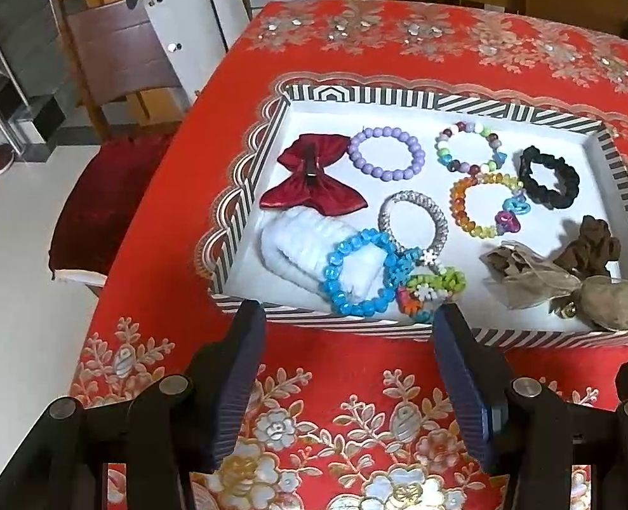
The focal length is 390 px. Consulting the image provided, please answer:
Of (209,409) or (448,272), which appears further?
(448,272)

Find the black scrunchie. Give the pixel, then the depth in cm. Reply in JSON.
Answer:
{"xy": [548, 177], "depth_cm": 30.8}

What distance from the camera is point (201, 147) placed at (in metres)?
0.37

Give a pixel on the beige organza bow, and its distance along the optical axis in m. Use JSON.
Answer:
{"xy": [562, 287], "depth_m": 0.225}

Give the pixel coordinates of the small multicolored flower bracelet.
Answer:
(429, 290)

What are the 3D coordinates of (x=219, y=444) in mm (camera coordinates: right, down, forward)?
(-21, 40, 75)

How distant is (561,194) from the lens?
0.30 m

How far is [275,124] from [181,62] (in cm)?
60.4

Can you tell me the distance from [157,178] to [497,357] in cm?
35.0

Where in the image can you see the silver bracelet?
(413, 220)

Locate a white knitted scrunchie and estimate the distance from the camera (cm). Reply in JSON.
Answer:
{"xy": [289, 249], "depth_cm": 25.6}

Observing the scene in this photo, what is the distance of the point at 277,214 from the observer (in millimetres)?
315

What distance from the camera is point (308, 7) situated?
20.77 inches

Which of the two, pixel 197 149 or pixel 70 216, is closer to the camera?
pixel 197 149

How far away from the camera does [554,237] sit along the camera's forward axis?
0.28 m

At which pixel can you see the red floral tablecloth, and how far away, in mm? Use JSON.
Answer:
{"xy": [353, 471], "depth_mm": 214}

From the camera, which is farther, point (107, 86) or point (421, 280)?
point (107, 86)

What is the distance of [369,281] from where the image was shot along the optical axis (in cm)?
25.4

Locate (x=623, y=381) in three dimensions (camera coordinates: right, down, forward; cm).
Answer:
(11.0, 5.0, 10.4)

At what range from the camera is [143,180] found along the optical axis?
2.617 feet

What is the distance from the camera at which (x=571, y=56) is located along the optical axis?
0.42 m

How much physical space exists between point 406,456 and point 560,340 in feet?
0.40

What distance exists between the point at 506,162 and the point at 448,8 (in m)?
0.36
